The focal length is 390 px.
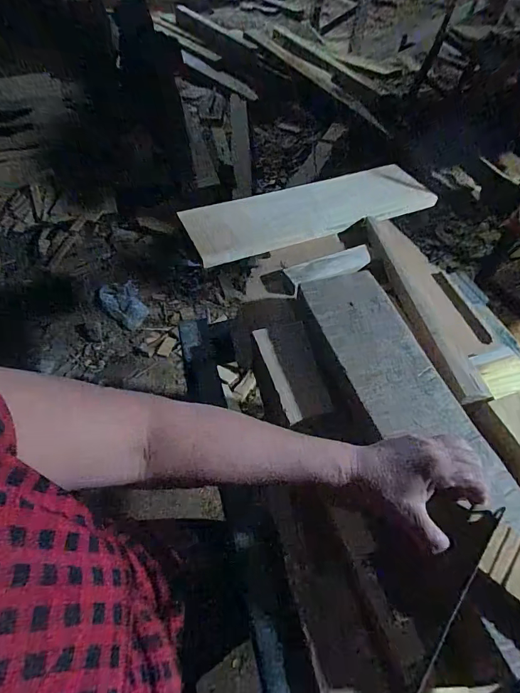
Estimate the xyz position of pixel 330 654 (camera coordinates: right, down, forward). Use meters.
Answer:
(0.068, 0.295, 0.401)

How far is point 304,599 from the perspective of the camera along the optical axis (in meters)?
0.431

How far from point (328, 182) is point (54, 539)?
2.687 ft

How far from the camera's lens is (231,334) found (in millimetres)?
662

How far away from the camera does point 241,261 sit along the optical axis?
0.708 m

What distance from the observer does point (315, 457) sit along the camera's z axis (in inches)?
14.85

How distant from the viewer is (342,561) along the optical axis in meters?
0.443

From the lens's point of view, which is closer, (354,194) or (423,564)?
(423,564)

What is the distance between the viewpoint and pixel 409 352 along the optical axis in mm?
507

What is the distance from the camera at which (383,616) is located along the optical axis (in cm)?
40.9

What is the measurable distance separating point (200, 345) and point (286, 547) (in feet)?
1.066

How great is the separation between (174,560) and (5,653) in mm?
290

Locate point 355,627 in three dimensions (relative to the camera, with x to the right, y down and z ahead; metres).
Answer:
(0.094, 0.276, 0.410)

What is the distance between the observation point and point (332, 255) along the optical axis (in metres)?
0.707

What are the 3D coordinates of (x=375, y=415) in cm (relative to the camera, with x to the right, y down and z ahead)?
(13.0, 7.6, 45.2)

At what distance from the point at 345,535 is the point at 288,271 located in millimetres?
405

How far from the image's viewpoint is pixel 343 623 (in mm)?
414

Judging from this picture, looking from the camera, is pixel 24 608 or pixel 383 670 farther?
pixel 383 670

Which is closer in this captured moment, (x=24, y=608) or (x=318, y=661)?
(x=24, y=608)

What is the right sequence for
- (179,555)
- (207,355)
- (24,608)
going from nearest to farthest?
(24,608), (179,555), (207,355)

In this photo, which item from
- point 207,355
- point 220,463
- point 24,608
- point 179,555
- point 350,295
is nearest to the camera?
point 24,608

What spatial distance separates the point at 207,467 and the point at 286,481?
0.249 feet

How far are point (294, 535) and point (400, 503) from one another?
14.9 cm
